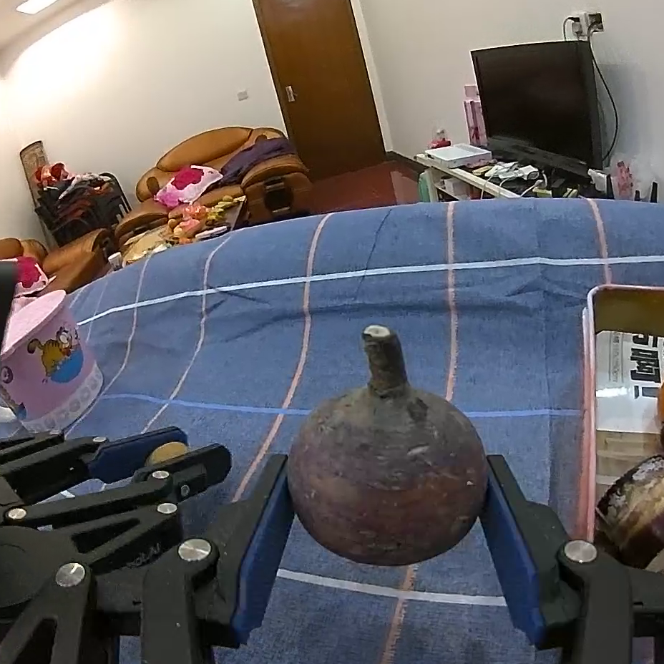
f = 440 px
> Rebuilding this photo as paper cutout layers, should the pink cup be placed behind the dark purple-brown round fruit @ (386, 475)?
yes
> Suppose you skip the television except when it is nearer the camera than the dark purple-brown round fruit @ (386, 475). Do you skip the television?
yes
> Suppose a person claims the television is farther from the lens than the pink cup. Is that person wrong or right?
right
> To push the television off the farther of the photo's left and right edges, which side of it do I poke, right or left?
right
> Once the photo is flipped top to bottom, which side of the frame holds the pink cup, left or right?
left
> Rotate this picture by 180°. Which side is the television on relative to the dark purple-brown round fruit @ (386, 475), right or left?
left
